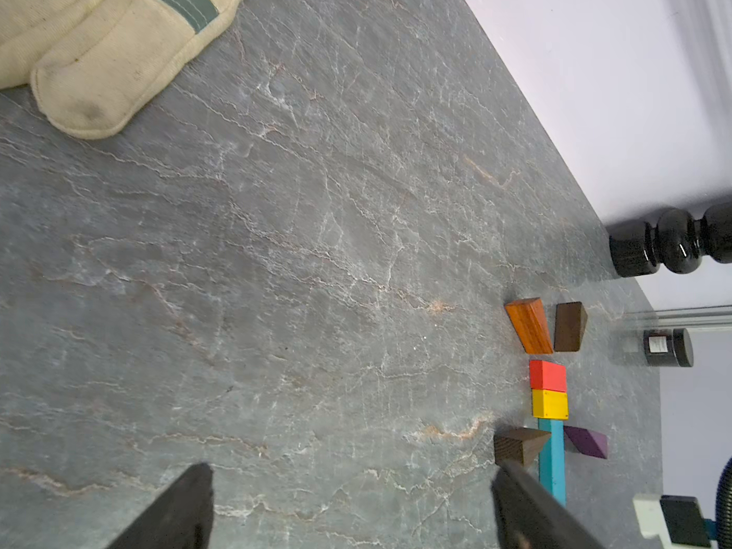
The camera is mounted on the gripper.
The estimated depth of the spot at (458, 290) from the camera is 13.7 inches.
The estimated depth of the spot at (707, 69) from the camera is 18.7 inches.
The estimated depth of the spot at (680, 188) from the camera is 23.8 inches.
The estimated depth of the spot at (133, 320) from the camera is 6.7 inches.
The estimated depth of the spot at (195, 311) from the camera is 7.5 inches.
